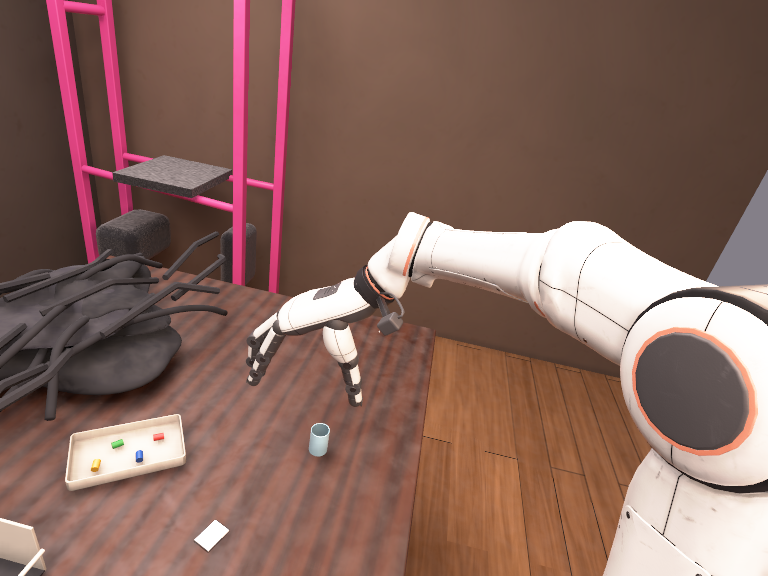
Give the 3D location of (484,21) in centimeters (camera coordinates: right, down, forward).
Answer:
(41.9, -111.2, 193.2)

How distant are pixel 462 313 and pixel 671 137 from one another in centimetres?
126.5

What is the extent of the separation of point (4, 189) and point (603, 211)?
2727mm

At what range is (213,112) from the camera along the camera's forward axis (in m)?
2.29

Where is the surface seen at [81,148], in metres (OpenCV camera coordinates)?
(-1.366, -0.630, 2.092)

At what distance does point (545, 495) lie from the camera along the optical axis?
179.6 centimetres

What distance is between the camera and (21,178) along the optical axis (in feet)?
6.96

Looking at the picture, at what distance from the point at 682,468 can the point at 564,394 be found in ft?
7.58

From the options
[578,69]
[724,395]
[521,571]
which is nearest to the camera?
[724,395]

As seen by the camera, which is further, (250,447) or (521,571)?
(521,571)

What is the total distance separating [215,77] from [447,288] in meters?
1.56

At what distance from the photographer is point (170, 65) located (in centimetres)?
222.7

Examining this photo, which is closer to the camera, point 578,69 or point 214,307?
point 214,307

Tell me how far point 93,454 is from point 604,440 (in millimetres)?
2044

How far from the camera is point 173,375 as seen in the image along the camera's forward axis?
102.7 cm

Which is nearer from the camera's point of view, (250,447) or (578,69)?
(250,447)

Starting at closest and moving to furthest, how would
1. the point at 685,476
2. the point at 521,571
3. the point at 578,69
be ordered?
the point at 685,476 < the point at 521,571 < the point at 578,69

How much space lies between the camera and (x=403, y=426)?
100.3 cm

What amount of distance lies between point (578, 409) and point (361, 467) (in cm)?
173.7

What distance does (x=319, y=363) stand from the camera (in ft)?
3.75

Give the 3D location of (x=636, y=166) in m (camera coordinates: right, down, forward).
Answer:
(1.136, -0.547, 2.084)

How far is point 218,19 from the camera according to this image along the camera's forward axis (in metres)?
2.10

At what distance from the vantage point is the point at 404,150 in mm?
2222
